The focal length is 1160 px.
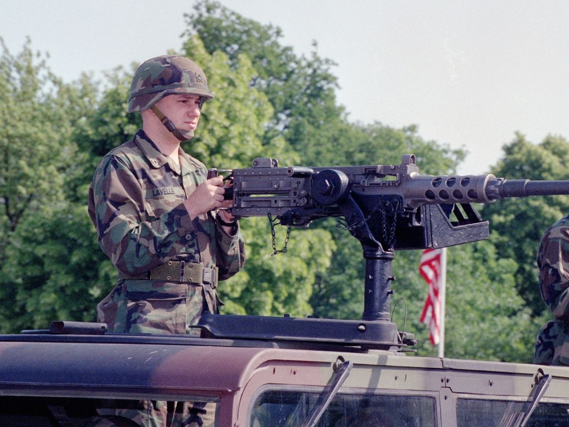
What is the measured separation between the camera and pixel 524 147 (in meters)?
39.0

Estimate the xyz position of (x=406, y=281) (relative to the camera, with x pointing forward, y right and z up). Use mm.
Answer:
(31321, 3277, -1842)

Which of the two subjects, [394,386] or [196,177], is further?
[196,177]

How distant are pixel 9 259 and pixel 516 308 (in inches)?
584

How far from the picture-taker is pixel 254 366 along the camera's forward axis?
11.7 feet

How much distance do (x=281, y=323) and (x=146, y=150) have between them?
119 centimetres

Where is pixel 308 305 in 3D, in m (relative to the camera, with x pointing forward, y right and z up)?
(26.05, 0.54, -2.05)

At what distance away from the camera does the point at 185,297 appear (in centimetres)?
486

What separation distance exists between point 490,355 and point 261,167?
27.1 m

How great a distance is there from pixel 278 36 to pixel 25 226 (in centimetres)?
1192

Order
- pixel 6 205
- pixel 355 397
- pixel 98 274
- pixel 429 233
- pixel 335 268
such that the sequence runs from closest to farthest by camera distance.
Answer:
1. pixel 355 397
2. pixel 429 233
3. pixel 98 274
4. pixel 335 268
5. pixel 6 205

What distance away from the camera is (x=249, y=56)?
33856mm

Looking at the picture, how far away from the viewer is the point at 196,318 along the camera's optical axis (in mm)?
4880

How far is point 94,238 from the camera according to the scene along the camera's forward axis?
2489cm

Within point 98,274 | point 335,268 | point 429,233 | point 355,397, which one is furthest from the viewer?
point 335,268

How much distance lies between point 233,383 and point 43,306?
2159 centimetres

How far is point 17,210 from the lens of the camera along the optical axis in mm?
35231

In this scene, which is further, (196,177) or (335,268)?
(335,268)

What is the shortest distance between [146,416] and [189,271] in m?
1.17

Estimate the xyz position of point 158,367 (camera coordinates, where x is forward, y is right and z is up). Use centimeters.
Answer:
(365, -39, -48)

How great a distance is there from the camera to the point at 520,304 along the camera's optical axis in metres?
34.6

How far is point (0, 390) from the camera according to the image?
378cm

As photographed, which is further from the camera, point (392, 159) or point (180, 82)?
point (392, 159)
